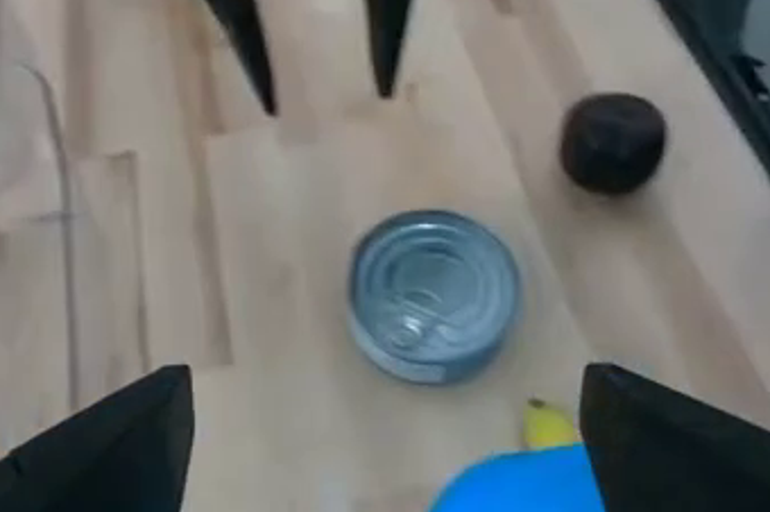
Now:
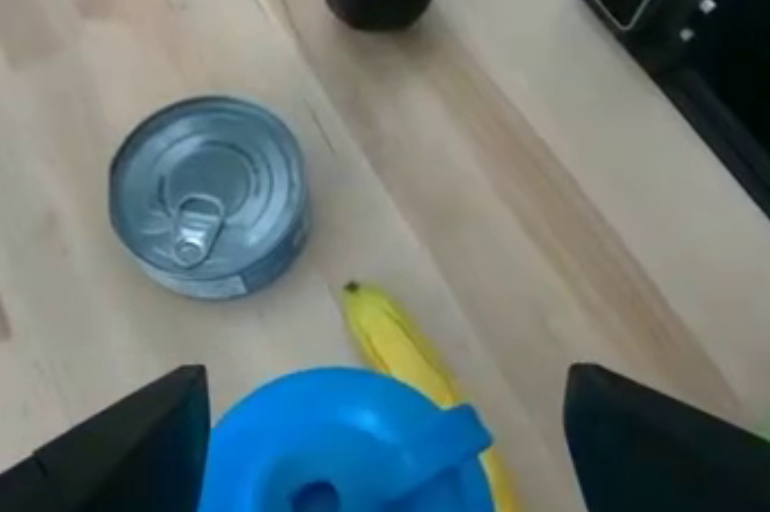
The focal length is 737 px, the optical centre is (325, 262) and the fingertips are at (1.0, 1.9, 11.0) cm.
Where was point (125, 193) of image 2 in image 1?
[363, 273]
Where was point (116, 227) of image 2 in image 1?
[350, 299]
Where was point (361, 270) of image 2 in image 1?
[544, 390]
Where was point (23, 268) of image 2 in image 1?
[255, 311]
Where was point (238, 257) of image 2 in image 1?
[444, 350]
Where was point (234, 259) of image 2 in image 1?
[440, 351]
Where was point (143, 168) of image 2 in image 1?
[382, 257]
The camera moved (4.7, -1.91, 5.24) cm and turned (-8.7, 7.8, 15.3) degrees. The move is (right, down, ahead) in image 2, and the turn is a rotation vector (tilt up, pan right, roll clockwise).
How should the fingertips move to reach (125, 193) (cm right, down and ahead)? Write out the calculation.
Same point in image 1: (363, 273)
Lens distortion: small
Without the rotation = (363, 273) rotated by (8.7, -7.8, -15.3) degrees = (250, 164)
Disparity in x = 250 − 125 = 125 px
Pixels from centre = 250 − 325 = -75 px
Depth = (focal length × move right − pixels from centre × move ahead) ÷ disparity = (737 × 4.7 − (-75) × 5.24) ÷ 125 = (3463.9 − (-393)) ÷ 125 = 3856.9 ÷ 125 = 30.9 cm
Right of the camera = (x − centre x) × depth ÷ focal length = (125 − 325) × 30.9 ÷ 737 = -8.4 cm
Down from the camera = (y − centre y) × depth ÷ focal length = (193 − 262) × 30.9 ÷ 737 = -2.9 cm
Offset = (right, down, depth) − fingertips = (-8.4, -2.9, 30.9) − (1.0, 1.9, 11.0) = (-9.4, -4.8, 19.9) cm
If I closed now, would that point be between the fingertips? no
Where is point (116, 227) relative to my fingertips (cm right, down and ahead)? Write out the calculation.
Same point in image 1: (350, 299)
Lens distortion: small
Without the rotation = (350, 299) rotated by (8.7, -7.8, -15.3) degrees = (244, 193)
Disparity in x = 244 − 116 = 128 px
Pixels from centre = 244 − 325 = -81 px
Depth = (focal length × move right − pixels from centre × move ahead) ÷ disparity = (737 × 4.7 − (-81) × 5.24) ÷ 128 = (3463.9 − (-424.44)) ÷ 128 = 3888.34 ÷ 128 = 30.4 cm
Right of the camera = (x − centre x) × depth ÷ focal length = (116 − 325) × 30.4 ÷ 737 = -8.6 cm
Down from the camera = (y − centre y) × depth ÷ focal length = (227 − 262) × 30.4 ÷ 737 = -1.4 cm
Offset = (right, down, depth) − fingertips = (-8.6, -1.4, 30.4) − (1.0, 1.9, 11.0) = (-9.6, -3.3, 19.4) cm
If I closed now, would that point be between the fingertips? no
